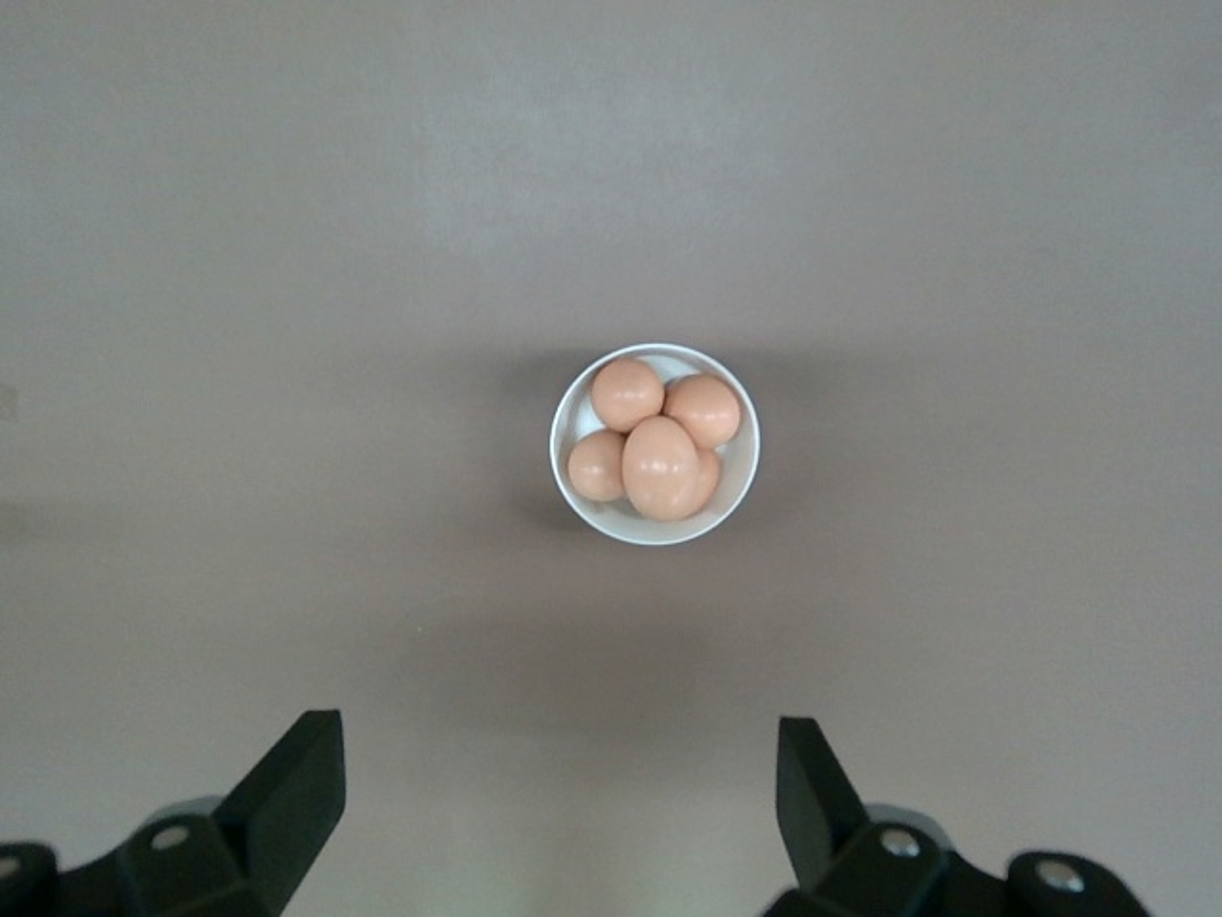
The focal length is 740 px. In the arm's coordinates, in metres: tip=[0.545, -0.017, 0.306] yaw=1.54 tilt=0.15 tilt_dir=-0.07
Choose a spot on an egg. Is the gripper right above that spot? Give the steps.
Egg: at (625, 392)
Spot straight below the gripper: (593, 441)
Gap right in the picture ≈ 0.018 m
Gap up in the picture ≈ 0.030 m
Picture right, in the arm's axes = (cos(yaw), sin(yaw)) = (cos(1.54), sin(1.54)) = (0.031, 1.000)
Picture up, in the arm's axes = (-sin(yaw), cos(yaw)) = (-1.000, 0.031)
Move = gap right × picture right + gap up × picture up = 0.018 × (0.031, 1.000) + 0.030 × (-1.000, 0.031) = (-0.029, 0.019) m
Target = tip + move = (0.545, -0.017) + (-0.029, 0.019) = (0.516, 0.002) m
Distance to move = √((-0.029)² + 0.019²) = 0.035 m
Lined up (within 0.02 m)? 0.035 ≥ 0.02, so no
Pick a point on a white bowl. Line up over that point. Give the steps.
White bowl: at (673, 362)
Spot straight below the gripper: (593, 441)
Gap right in the picture ≈ 0.047 m
Gap up in the picture ≈ 0.041 m
Picture right, in the arm's axes = (cos(yaw), sin(yaw)) = (cos(1.54), sin(1.54)) = (0.031, 1.000)
Picture up, in the arm's axes = (-sin(yaw), cos(yaw)) = (-1.000, 0.031)
Move = gap right × picture right + gap up × picture up = 0.047 × (0.031, 1.000) + 0.041 × (-1.000, 0.031) = (-0.040, 0.048) m
Target = tip + move = (0.545, -0.017) + (-0.040, 0.048) = (0.505, 0.031) m
Distance to move = √((-0.040)² + 0.048²) = 0.062 m
Lined up to begin with (within 0.02 m)? 0.062 ≥ 0.02, so no
